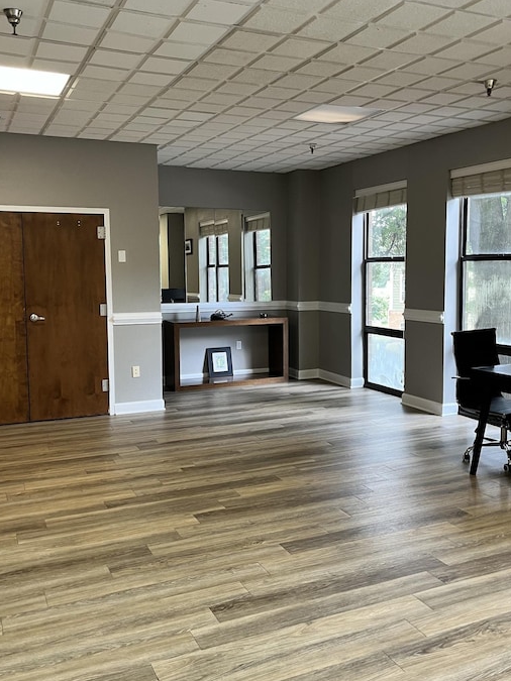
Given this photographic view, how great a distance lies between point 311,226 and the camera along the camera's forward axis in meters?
8.35

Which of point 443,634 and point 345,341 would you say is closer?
point 443,634

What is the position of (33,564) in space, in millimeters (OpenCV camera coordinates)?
(-1060, 1073, 3194)

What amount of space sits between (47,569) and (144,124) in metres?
3.80

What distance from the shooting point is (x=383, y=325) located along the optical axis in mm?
7531

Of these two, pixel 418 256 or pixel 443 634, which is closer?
pixel 443 634

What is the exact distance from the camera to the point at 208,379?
26.9 ft

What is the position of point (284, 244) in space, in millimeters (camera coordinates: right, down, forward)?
(374, -1243, 8595)

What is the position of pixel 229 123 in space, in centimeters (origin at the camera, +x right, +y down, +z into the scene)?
(-22, -183, 560)

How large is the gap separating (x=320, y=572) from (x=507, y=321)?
353cm

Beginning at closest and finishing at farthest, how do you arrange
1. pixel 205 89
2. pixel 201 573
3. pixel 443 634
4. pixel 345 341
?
pixel 443 634, pixel 201 573, pixel 205 89, pixel 345 341

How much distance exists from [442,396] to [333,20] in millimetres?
3927

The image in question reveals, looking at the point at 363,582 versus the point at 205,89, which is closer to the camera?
the point at 363,582

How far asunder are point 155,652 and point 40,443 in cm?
332

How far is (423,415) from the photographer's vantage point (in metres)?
6.32

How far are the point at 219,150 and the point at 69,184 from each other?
1598mm

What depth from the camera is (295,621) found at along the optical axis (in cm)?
263

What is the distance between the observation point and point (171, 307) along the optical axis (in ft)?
26.3

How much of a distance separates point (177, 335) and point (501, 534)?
4.81 meters

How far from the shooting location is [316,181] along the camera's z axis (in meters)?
8.30

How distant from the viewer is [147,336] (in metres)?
6.68

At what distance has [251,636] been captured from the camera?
2.54 meters

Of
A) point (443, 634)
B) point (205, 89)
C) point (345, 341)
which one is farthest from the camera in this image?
point (345, 341)
